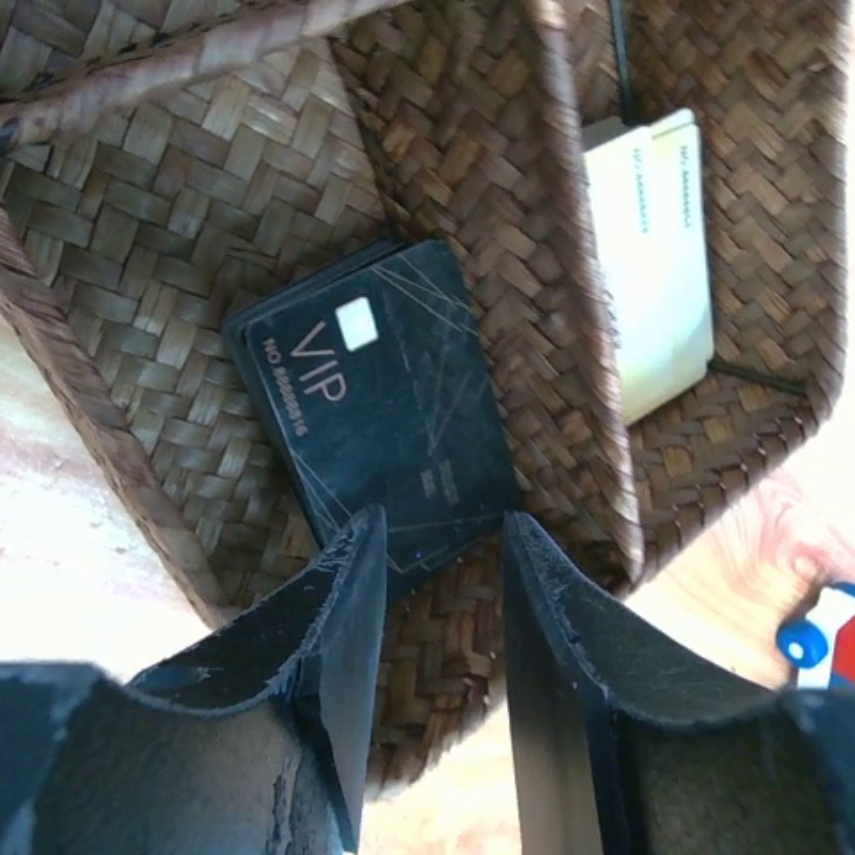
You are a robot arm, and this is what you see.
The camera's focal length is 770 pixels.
- If this photo were flipped left to right, which half would the part of the wicker basket located at <161, 146> appear in, left or right?
A) left
B) right
- B)
- Bucketing x into two bins where bin 0 is the right half, which does the part of the wicker basket located at <161, 146> fall in, column 0 or column 1?
A) column 0
B) column 1
- B)
